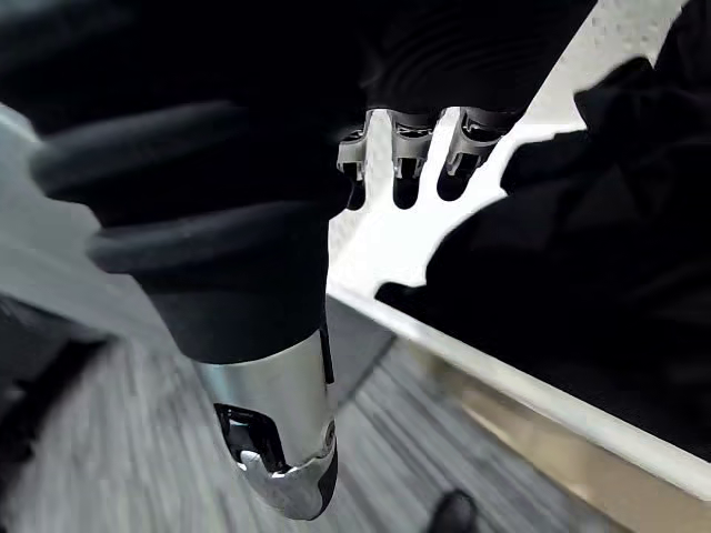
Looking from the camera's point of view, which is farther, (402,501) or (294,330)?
(402,501)

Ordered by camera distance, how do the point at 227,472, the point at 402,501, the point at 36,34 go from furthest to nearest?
the point at 227,472 > the point at 402,501 > the point at 36,34

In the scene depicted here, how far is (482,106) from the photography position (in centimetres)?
8.6

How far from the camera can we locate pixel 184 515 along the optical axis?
86.3 cm

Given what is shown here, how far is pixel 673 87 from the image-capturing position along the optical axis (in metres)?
0.201

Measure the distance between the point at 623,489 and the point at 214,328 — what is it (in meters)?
0.204

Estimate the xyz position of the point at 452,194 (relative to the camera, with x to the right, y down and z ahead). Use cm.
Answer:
(5.5, -4.3, 17.2)

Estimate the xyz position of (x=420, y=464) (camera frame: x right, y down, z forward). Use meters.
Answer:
(0.142, 0.357, 0.639)

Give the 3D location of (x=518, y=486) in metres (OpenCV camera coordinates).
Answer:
(0.280, 0.339, 0.541)

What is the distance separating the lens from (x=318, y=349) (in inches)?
3.11

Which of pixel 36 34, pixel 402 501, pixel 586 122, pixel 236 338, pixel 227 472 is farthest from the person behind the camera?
pixel 227 472

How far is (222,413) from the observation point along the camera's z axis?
77mm

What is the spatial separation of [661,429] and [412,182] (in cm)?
16.4

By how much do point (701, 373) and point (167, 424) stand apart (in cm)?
119.4

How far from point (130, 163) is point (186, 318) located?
0.029 metres

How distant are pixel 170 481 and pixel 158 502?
0.204 ft

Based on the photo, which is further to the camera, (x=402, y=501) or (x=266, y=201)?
(x=402, y=501)

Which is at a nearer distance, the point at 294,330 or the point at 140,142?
the point at 140,142

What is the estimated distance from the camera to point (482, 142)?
129mm

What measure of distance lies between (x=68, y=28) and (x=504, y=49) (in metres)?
0.075

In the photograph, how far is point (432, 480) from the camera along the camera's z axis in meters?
0.615

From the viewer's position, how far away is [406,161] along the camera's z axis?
16.3cm

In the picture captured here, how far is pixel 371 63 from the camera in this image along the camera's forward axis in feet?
0.200
